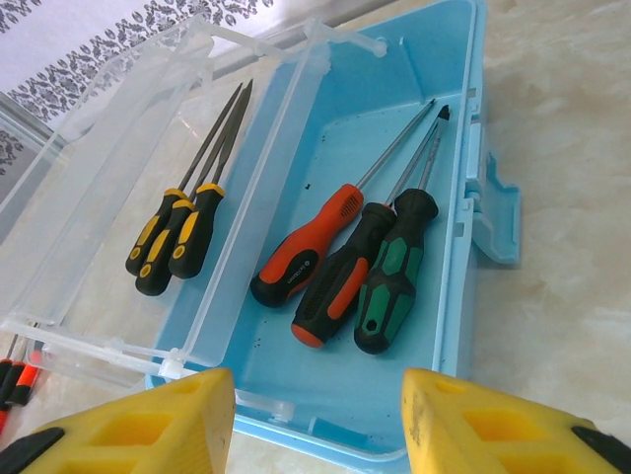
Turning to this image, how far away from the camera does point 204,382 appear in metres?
0.08

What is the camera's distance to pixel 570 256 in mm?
199

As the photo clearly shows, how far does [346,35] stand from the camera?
0.883 feet

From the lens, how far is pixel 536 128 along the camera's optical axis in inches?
9.72

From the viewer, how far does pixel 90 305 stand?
39.1 centimetres

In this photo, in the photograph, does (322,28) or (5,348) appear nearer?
(322,28)

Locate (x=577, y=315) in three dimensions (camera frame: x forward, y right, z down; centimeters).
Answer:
(18.4, 12.5, 3.5)

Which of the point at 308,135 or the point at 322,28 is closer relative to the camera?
the point at 322,28

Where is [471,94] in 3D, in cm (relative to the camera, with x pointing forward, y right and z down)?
(19.4, 7.9, -7.4)

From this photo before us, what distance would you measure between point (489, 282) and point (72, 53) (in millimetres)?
668

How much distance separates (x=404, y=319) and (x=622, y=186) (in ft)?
0.45

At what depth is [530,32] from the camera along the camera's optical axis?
0.29m

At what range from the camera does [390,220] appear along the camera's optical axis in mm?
241

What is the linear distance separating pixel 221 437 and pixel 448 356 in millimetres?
84

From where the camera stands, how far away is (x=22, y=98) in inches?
26.62

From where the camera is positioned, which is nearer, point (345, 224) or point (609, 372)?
point (609, 372)

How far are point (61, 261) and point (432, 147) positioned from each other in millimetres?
235

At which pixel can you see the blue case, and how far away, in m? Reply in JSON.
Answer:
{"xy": [370, 123], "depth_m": 0.323}
